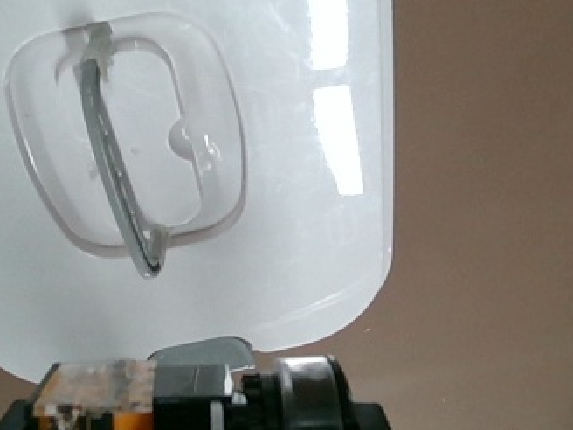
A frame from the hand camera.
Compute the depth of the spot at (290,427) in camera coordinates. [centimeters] It's roughly 14.1 cm from the lens.
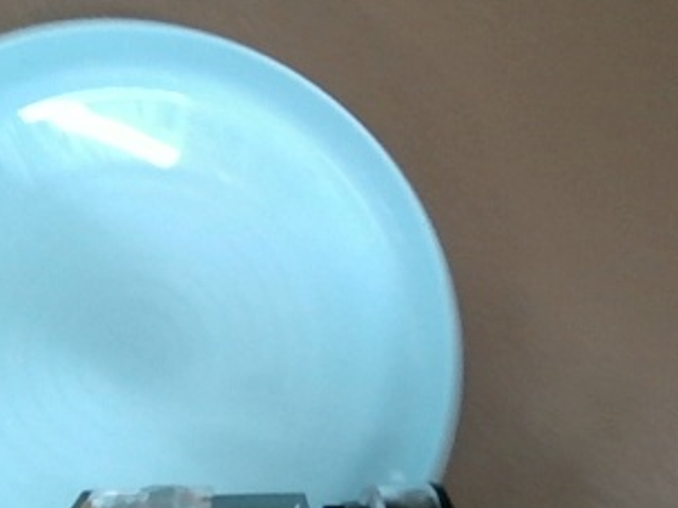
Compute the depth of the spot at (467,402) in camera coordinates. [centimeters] It's roughly 26.2 cm from the lens.
